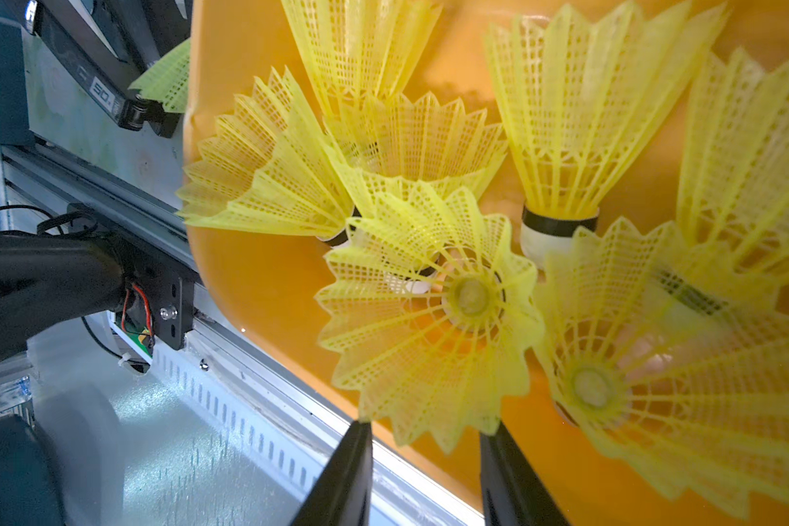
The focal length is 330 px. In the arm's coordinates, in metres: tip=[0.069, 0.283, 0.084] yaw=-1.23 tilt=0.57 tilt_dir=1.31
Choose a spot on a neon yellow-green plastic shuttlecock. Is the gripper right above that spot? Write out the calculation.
Neon yellow-green plastic shuttlecock: at (779, 167)
Where the gripper would land: (488, 335)
Gap right in the picture ≈ 0.079 m
Gap up in the picture ≈ 0.071 m
Picture right, in the arm's axes = (cos(yaw), sin(yaw)) = (cos(-1.23), sin(-1.23)) = (0.334, -0.942)
Picture up, in the arm's axes = (-sin(yaw), cos(yaw)) = (0.942, 0.334)
Move = gap right × picture right + gap up × picture up = 0.079 × (0.334, -0.942) + 0.071 × (0.942, 0.334) = (0.093, -0.051) m
Target = tip + move = (0.069, 0.283) + (0.093, -0.051) = (0.162, 0.232) m
Distance to move = √(0.093² + (-0.051)²) = 0.106 m
Lined up (within 0.02 m)? 0.106 ≥ 0.02, so no
